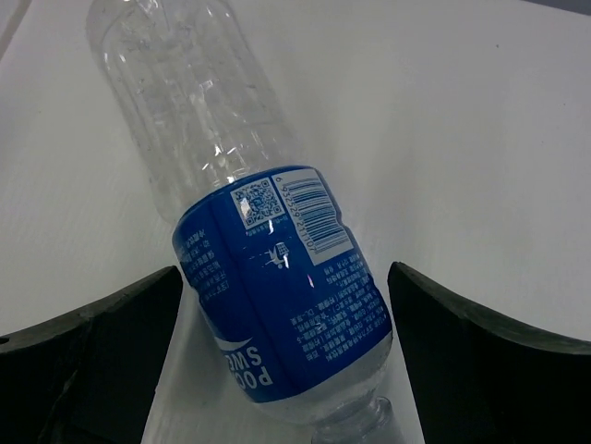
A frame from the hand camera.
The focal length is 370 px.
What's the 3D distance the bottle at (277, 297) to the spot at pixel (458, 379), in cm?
5.2cm
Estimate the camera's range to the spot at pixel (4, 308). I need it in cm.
16.6cm
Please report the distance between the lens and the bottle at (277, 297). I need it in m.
0.108m
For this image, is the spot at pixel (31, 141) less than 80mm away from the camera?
no
